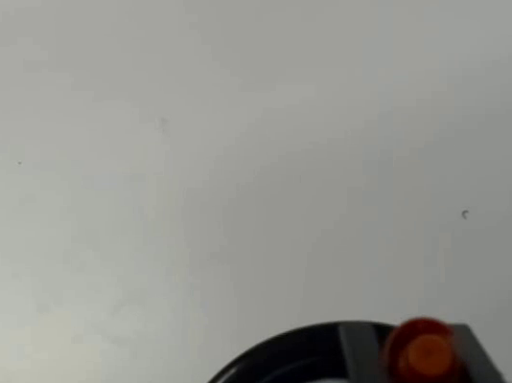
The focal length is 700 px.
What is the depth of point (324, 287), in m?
0.293
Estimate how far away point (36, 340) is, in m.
0.287
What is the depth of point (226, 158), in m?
0.311
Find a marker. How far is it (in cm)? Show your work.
Location: (426, 368)
Edge pixels: (389, 374), (459, 358)
Size in pixels = √((459 − 389)² + (374 − 358)²) = 72 px
Real size ≈ 1.5 cm
Distance from the camera = focal length × real size ÷ size in pixels = 700 × 1.5 ÷ 72 = 14.6 cm
